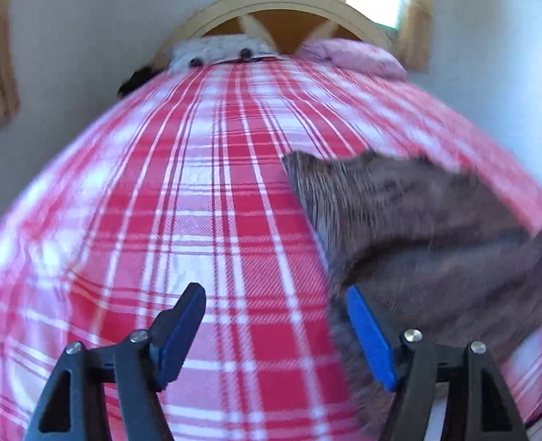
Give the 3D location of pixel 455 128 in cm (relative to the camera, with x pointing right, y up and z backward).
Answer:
(64.9, 32.7, -63.4)

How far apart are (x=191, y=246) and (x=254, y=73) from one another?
87.2 centimetres

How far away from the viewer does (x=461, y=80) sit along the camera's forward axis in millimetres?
1415

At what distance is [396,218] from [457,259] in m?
0.094

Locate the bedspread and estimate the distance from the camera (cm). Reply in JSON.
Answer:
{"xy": [161, 199], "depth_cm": 27.6}

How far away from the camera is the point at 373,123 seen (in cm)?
50.7

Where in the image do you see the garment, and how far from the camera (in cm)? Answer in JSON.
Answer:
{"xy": [421, 230], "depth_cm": 24.6}

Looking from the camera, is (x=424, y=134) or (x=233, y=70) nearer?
(x=424, y=134)

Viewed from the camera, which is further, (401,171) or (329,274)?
(401,171)

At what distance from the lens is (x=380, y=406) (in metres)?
0.121

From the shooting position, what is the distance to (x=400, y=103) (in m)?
0.727

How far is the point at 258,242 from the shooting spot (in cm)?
23.9

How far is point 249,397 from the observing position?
0.135 m

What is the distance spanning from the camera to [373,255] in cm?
22.6

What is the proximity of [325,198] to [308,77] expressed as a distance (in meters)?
0.796

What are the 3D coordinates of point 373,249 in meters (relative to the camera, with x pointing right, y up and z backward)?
(0.103, -0.029, -0.230)

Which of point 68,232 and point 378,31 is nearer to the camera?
point 68,232

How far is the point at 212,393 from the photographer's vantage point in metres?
0.135

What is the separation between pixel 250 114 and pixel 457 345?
0.512 metres
